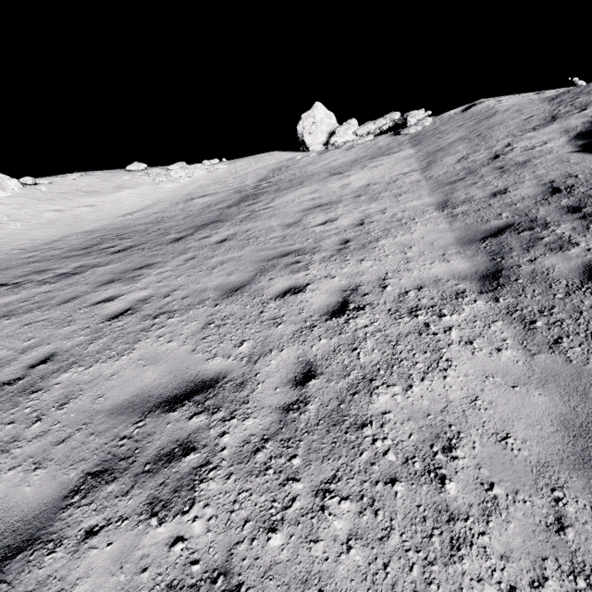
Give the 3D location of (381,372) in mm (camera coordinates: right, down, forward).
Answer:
(890, 794, 3080)

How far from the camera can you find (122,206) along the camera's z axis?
716 inches

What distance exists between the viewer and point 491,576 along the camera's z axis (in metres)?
1.61

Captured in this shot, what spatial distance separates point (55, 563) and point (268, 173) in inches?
781

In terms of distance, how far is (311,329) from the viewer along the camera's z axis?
155 inches

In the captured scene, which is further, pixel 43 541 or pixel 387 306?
pixel 387 306

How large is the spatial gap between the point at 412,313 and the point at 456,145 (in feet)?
36.8

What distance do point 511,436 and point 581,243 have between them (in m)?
3.75

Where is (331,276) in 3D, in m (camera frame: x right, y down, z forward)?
(0.63, -0.35, 5.23)

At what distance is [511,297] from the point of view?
3764 millimetres

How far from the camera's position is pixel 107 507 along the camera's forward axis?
230 cm

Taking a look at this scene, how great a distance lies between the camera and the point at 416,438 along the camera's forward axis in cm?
240

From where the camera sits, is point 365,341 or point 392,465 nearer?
point 392,465

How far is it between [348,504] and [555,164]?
976cm

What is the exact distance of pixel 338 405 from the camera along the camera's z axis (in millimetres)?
2812

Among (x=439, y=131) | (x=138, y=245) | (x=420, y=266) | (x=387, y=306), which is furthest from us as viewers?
(x=439, y=131)

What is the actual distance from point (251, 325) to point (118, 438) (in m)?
2.02

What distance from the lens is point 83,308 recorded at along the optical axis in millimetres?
6059

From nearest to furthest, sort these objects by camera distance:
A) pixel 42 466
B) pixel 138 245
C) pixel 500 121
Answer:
pixel 42 466, pixel 138 245, pixel 500 121

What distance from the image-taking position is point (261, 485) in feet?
7.43

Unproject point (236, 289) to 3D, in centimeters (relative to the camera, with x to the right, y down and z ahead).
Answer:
(-111, -13, 550)

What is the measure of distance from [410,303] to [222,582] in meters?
3.45

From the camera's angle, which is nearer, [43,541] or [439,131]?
[43,541]
